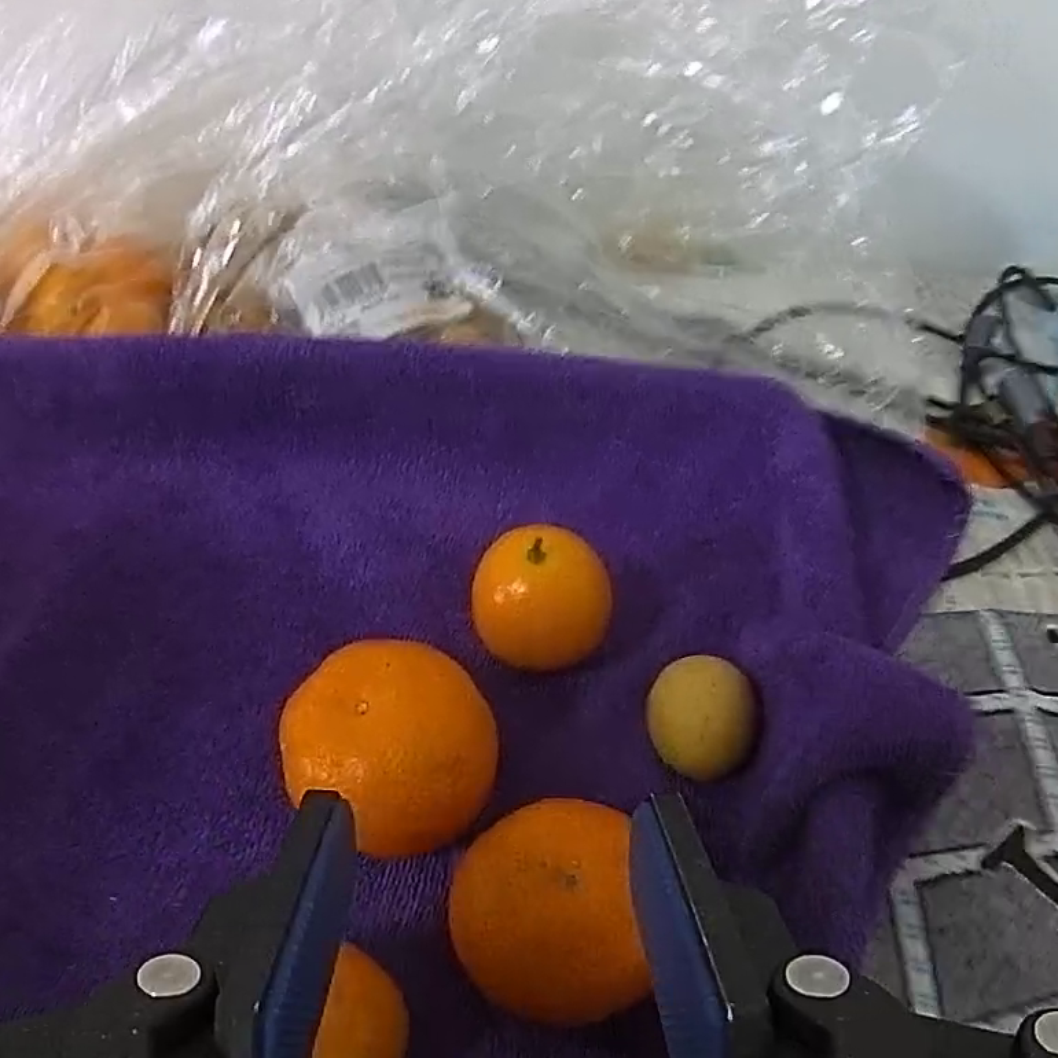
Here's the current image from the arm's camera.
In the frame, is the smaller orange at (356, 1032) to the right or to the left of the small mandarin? Left.
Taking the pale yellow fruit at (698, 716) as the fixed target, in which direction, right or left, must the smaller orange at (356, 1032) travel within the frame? Right.
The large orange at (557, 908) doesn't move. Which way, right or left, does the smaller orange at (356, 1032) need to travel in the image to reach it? Right.
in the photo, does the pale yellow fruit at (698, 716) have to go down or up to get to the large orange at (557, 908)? Down.
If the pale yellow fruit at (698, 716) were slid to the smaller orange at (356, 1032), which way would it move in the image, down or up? Down.
